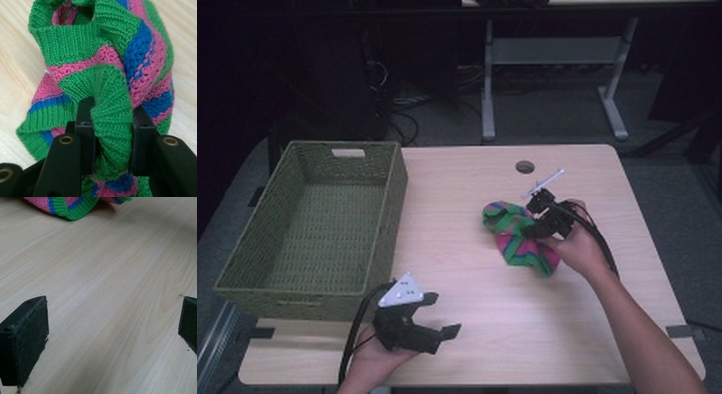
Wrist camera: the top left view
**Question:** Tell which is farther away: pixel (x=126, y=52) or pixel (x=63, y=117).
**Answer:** Pixel (x=63, y=117)

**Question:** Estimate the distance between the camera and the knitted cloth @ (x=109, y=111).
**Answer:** 3.1 in

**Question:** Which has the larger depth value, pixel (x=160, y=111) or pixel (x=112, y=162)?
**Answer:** Pixel (x=160, y=111)

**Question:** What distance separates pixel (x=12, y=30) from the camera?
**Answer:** 6.4 in

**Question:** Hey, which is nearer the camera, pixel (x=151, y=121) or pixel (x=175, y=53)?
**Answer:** Pixel (x=151, y=121)

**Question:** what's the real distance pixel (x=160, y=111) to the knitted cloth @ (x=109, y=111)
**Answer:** 1.8 in

